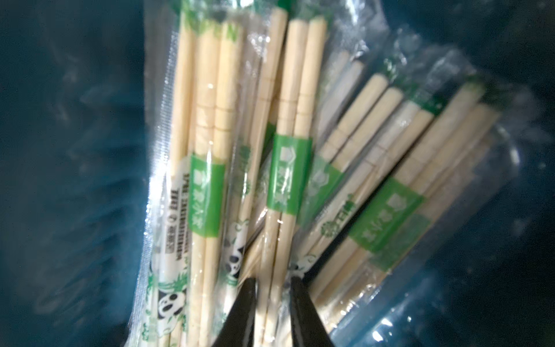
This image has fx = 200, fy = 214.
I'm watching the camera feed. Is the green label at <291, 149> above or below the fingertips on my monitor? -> above
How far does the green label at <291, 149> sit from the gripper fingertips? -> 6.5 cm
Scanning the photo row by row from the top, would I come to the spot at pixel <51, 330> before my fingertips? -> no
